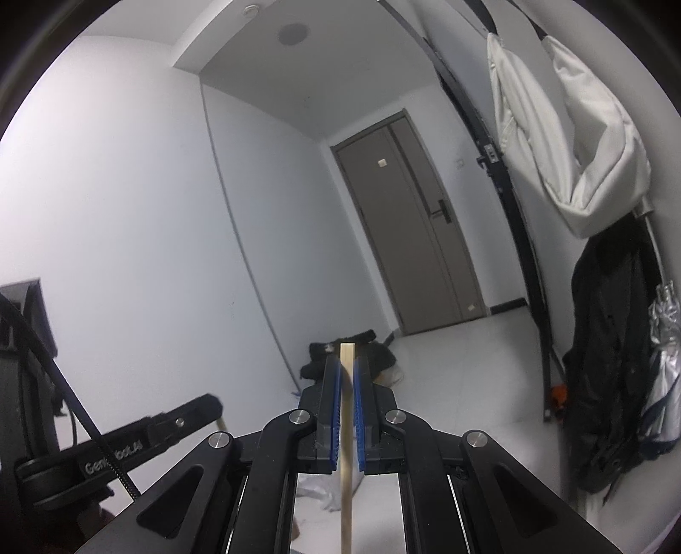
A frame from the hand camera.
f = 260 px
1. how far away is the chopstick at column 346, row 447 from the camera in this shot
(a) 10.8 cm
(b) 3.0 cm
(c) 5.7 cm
(a) 10.8 cm
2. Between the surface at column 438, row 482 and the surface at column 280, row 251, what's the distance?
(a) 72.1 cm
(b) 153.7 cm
(b) 153.7 cm
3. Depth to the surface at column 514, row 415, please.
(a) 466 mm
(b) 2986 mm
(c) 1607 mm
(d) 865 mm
(d) 865 mm
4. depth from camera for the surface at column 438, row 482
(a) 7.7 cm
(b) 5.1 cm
(b) 5.1 cm
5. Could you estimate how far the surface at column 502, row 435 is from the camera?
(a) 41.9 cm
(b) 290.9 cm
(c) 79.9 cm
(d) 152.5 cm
(c) 79.9 cm
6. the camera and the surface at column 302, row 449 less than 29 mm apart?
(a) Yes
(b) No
(b) No
